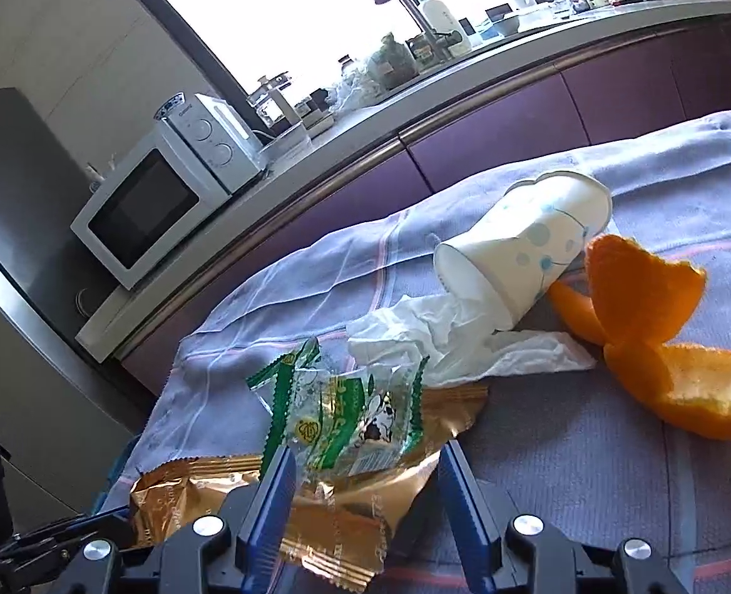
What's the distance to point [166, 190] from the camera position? roughly 769 mm
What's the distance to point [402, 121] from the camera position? roughly 592 mm
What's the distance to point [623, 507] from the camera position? roughly 92 mm
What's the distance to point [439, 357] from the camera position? roughly 161 mm
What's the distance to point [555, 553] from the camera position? roughly 58 mm
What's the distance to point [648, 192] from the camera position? roughly 196 mm
